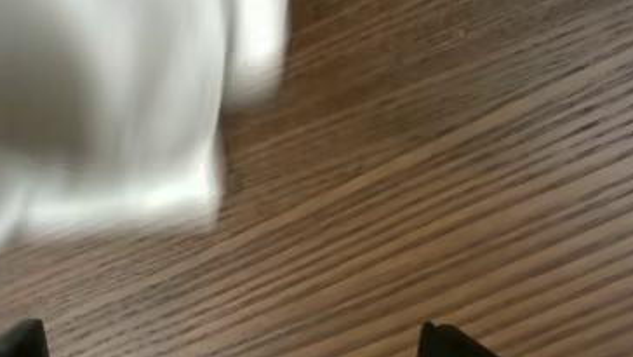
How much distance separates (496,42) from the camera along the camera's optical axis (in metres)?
0.166

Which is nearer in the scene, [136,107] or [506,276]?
[136,107]

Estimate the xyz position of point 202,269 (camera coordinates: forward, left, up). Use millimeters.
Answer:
(186, 38, -30)

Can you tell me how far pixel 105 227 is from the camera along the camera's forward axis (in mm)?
177

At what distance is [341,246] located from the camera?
0.614 ft

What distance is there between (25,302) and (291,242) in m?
0.093

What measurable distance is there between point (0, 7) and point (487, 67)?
0.141 m

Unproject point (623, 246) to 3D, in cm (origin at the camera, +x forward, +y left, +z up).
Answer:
(19.6, -9.7, -2.1)

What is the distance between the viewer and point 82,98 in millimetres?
160

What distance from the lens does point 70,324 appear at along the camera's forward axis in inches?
7.46

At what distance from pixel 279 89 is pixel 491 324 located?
0.359 ft

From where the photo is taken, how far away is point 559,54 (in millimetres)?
169

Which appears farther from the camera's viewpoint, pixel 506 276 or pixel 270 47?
pixel 506 276

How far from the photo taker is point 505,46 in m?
0.167

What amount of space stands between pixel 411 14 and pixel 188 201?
3.42 inches

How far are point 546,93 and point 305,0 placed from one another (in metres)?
0.076

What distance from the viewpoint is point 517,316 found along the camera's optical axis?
203mm

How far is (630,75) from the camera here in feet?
0.570

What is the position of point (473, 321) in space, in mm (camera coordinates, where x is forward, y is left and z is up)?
(202, -52, -48)

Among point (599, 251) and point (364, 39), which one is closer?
point (364, 39)

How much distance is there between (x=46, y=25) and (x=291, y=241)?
10.0 cm
